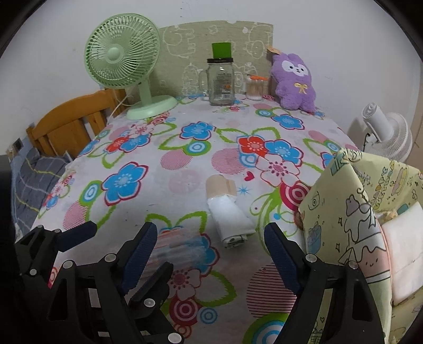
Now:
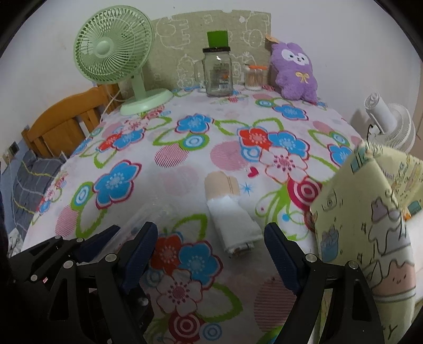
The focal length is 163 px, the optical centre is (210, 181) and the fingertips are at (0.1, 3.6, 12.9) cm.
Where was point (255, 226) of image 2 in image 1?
[249, 222]
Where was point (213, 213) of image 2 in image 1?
[213, 210]
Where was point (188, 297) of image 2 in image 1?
[188, 283]
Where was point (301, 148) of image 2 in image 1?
[295, 156]
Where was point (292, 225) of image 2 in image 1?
[282, 223]
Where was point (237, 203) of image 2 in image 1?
[233, 203]
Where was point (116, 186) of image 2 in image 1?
[125, 185]
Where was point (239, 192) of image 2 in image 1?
[236, 193]
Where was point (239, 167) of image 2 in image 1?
[237, 172]
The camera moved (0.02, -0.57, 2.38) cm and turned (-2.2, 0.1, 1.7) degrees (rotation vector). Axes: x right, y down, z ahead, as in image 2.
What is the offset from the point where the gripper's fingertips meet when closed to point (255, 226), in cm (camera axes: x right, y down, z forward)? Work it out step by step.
Match in image 1: (249, 222)
Lens distortion: small
Without the rotation = (249, 222) rotated by (2.2, -0.1, -1.7) degrees = (249, 214)
Shift in y = 214 - 226 = -12 px
Pixels from centre = 214 - 181 = 33 px
Depth = (focal length × move down - pixels from centre × move ahead) / shift = (163 × (-0.57) - 33 × 2.38) / (-12) = (-92.91 - 78.54) / (-12) = -171.45 / (-12) = 14.3 cm
Right of the camera ≈ 4.2 cm
Down from the camera ≈ 4.2 cm
From the fingertips = (right, down, depth) - fingertips = (4.2, 4.2, 14.3) - (0.1, 3.6, 12.9) = (4.1, 0.6, 1.4) cm
Between the fingers? maybe
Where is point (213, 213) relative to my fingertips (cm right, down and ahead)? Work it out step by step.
Match in image 1: (213, 210)
Lens distortion: small
Without the rotation = (213, 210) rotated by (2.2, -0.1, -1.7) degrees = (213, 203)
Shift in y = 203 - 213 = -10 px
Pixels from centre = 203 - 181 = 22 px
Depth = (focal length × move down - pixels from centre × move ahead) / shift = (163 × (-0.57) - 22 × 2.38) / (-10) = (-92.91 - 52.36) / (-10) = -145.27 / (-10) = 14.5 cm
Right of the camera = (x - centre x) × depth / focal length = (213 - 210) × 14.5 / 163 = 0.3 cm
Down from the camera = (y - centre y) × depth / focal length = (213 - 181) × 14.5 / 163 = 2.8 cm
From the fingertips = (right, down, depth) - fingertips = (0.3, 2.8, 14.5) - (0.1, 3.6, 12.9) = (0.2, -0.8, 1.6) cm
Between the fingers? no
